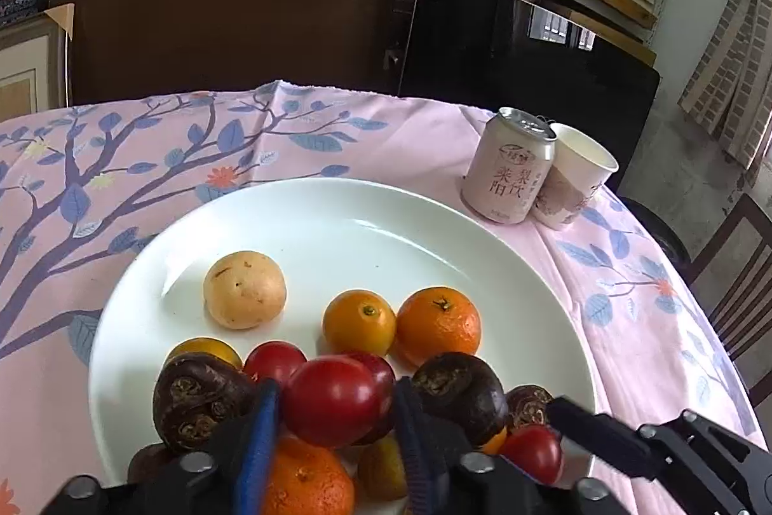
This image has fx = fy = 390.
**For a two-finger grasp, how wide is the glossy red tomato?
A: 0.018 m
B: 0.031 m**
B

**Give the depth of the round white plate relative to the camera.
A: 0.432 m
B: 0.241 m**
B

**Please determine how far apart the glossy red tomato at (336, 409) and the round white plate at (499, 267) are.
A: 0.177 m
B: 0.310 m**
A

